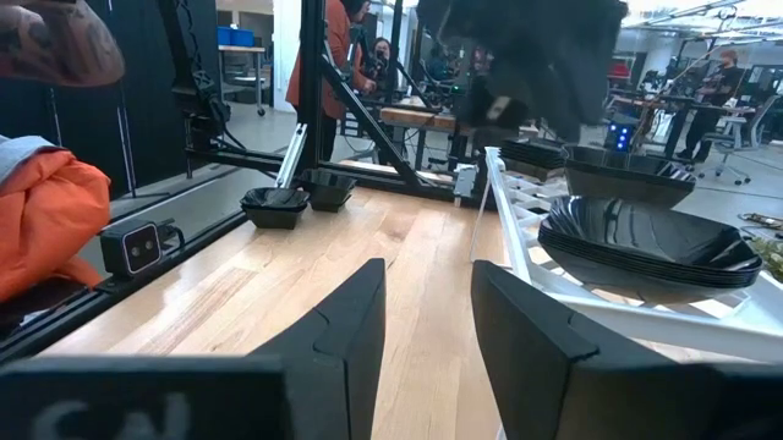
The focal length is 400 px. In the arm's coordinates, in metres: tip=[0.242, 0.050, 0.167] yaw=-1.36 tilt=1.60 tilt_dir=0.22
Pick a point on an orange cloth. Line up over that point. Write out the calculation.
Orange cloth: pixel (50, 214)
Where the gripper would land: below the picture
Offset right in the picture: about -0.338 m
Offset up in the picture: about 0.269 m
Picture right, in the arm's axes = (cos(yaw), sin(yaw)) = (cos(-1.36), sin(-1.36)) = (0.209, -0.978)
Picture up, in the arm's axes = (-sin(yaw), cos(yaw)) = (0.978, 0.209)
Move = offset right * picture right + offset up * picture up = -0.338 * (0.209, -0.978) + 0.269 * (0.978, 0.209) = (0.192, 0.387) m
Target = tip + move = (0.242, 0.050) + (0.192, 0.387) = (0.434, 0.437) m
Distance to move = sqrt(0.192^2 + 0.387^2) = 0.432 m
Lined up before the move (within 0.02 m)? 0.432 >= 0.02, so no
